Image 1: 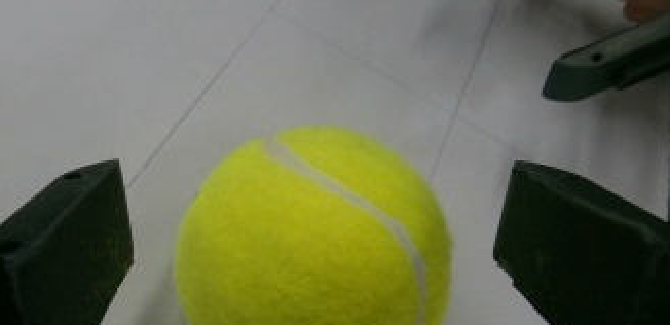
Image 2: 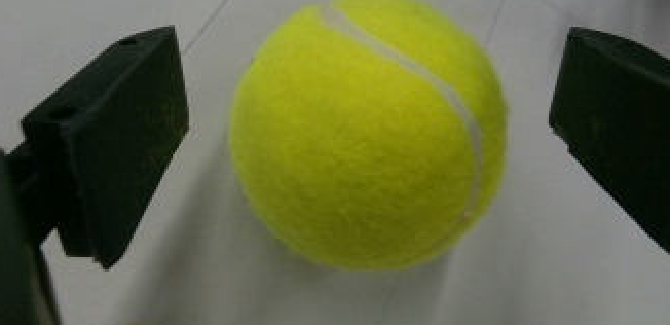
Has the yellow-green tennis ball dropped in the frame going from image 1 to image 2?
No.
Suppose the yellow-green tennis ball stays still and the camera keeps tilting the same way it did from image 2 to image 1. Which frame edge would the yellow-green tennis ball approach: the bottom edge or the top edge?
The bottom edge.
